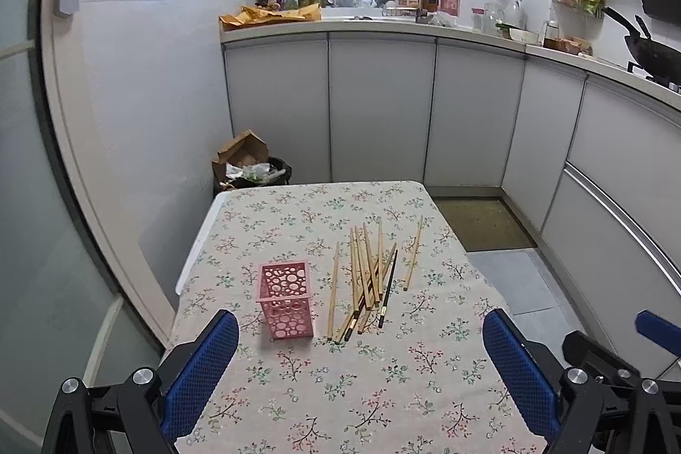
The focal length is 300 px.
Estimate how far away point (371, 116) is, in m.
1.12
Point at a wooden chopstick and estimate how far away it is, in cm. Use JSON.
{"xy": [333, 288], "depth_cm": 53.7}
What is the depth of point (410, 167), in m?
1.27
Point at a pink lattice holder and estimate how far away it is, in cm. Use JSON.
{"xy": [284, 286], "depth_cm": 46.0}
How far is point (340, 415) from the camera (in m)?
0.35
